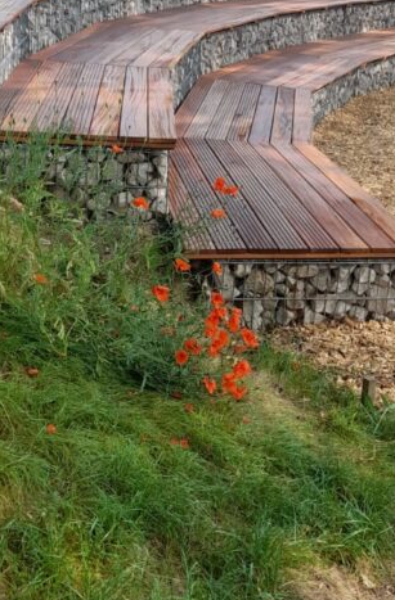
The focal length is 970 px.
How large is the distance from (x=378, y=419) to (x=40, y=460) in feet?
4.09

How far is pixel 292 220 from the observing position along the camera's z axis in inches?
153

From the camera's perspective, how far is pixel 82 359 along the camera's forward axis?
2.85m

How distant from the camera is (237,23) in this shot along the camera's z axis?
718 cm

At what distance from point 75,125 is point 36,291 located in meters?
1.21

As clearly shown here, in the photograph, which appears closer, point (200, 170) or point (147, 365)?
point (147, 365)

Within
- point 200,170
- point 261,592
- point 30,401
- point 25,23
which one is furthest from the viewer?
point 25,23

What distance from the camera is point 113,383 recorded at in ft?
9.25

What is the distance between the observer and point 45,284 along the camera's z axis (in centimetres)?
297

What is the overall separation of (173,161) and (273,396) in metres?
1.74

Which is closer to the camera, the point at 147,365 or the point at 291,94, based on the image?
the point at 147,365

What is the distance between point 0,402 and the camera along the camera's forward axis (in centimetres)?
248

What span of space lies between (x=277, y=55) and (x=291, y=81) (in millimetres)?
1334

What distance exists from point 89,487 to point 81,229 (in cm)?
148

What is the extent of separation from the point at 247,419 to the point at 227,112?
309cm

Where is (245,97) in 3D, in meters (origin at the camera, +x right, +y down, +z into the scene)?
(0.30, -1.27, 5.99)

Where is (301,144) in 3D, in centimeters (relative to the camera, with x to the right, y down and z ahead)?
(55, -82, 502)

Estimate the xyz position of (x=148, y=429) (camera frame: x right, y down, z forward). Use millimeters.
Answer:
(-126, 341, 2586)

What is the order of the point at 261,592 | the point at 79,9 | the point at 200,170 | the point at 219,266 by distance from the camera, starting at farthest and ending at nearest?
1. the point at 79,9
2. the point at 200,170
3. the point at 219,266
4. the point at 261,592

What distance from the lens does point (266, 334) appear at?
12.4 ft

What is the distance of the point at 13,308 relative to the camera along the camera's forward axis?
2.87 meters

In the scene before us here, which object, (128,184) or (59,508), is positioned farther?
(128,184)

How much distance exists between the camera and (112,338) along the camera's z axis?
2.97 meters
